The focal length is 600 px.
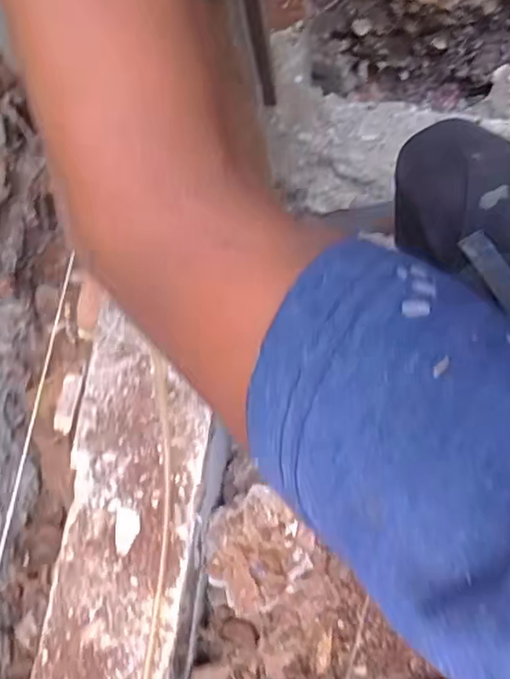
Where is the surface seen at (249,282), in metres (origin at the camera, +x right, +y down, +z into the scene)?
(-0.001, -0.016, 0.162)

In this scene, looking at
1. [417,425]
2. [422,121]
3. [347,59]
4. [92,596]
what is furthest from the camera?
[347,59]

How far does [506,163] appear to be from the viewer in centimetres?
53.6

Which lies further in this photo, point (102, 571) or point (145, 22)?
point (102, 571)

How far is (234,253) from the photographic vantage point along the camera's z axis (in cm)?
16.3

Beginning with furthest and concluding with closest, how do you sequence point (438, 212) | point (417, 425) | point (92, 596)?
point (92, 596)
point (438, 212)
point (417, 425)

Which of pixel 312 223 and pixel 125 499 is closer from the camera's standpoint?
pixel 125 499

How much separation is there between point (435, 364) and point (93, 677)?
2.271 feet

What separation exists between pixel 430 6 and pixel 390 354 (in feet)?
3.150

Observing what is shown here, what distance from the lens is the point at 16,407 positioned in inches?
36.67

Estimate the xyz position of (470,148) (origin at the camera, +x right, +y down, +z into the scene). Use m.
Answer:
(0.205, -0.182, 0.547)

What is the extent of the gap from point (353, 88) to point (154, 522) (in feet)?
2.724

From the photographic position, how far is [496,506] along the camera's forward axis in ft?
0.404

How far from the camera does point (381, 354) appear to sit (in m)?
0.139

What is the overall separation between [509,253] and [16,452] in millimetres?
750

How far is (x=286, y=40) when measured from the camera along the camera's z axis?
88.5cm

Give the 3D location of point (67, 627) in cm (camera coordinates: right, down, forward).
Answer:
(-20.5, 32.0, 70.6)

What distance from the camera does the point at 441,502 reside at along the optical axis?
13.0 centimetres

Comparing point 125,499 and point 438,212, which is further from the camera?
point 125,499

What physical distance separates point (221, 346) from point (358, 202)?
70.6cm

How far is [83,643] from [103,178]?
665 mm

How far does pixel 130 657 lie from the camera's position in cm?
69.2

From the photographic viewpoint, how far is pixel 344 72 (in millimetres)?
1065
